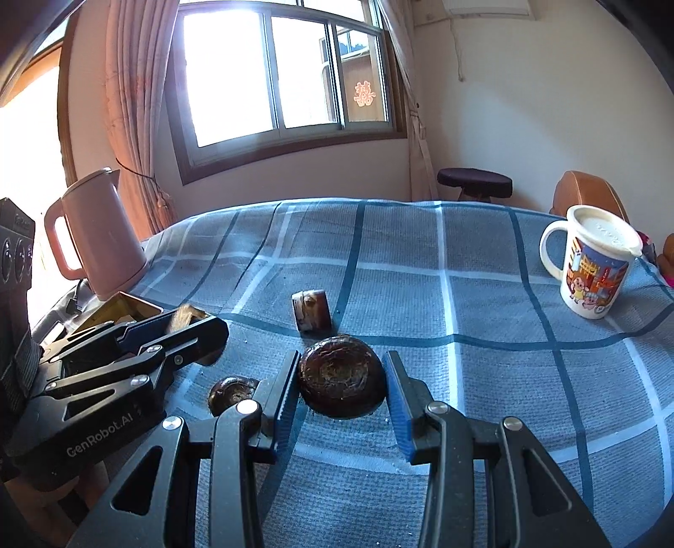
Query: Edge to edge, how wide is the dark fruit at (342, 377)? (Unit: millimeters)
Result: approx. 36 millimeters
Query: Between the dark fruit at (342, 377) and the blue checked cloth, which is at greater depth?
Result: the blue checked cloth
